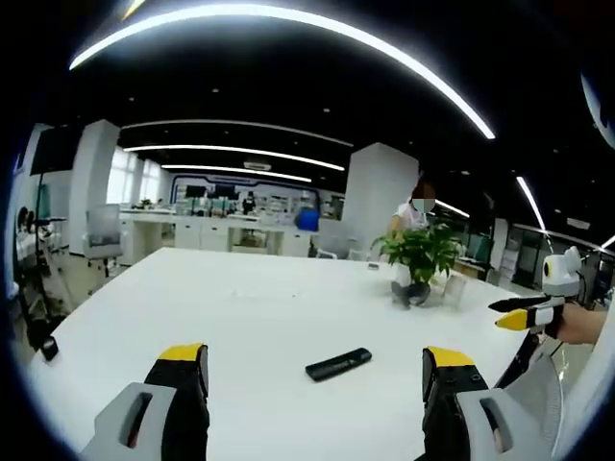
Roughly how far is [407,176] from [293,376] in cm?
288.1

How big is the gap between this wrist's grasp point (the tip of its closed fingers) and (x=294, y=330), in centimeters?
37.4

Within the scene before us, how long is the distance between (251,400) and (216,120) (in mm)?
3095

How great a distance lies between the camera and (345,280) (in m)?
0.884

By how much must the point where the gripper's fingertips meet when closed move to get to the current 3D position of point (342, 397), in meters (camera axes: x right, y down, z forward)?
(0.044, 0.206, 0.146)

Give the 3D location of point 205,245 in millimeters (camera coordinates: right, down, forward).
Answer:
(-1279, 6, 2060)

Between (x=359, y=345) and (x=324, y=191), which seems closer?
(x=359, y=345)

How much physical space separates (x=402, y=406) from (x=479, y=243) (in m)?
2.271

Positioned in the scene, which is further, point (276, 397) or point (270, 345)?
point (270, 345)

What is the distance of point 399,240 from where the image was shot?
0.808 meters

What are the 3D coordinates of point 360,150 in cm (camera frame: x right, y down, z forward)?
(66.2, -145.6, 284.7)

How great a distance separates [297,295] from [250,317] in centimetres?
21.6

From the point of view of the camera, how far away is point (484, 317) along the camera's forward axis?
58.6 centimetres

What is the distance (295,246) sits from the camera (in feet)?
8.212

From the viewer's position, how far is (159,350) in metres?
0.265

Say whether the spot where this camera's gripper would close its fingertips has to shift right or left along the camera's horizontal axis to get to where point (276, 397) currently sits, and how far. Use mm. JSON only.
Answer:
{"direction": "left", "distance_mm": 64}

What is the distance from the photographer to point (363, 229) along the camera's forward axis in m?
2.627

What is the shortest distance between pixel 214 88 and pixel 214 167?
2.486 metres

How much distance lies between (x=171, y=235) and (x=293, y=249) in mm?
1733

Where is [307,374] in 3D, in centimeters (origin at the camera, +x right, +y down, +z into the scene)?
(-2.0, 23.8, 32.0)

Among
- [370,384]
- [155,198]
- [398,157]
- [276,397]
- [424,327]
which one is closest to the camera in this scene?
[276,397]

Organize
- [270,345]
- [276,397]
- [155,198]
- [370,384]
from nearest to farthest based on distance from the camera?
[276,397] → [370,384] → [270,345] → [155,198]

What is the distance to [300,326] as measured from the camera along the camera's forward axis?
48.5 cm

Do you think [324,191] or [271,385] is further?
[324,191]

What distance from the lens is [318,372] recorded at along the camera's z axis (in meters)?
0.316

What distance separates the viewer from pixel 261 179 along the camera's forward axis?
405.0cm

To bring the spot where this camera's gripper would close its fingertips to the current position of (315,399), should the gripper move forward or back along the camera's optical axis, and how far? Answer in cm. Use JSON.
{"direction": "forward", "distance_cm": 13.7}
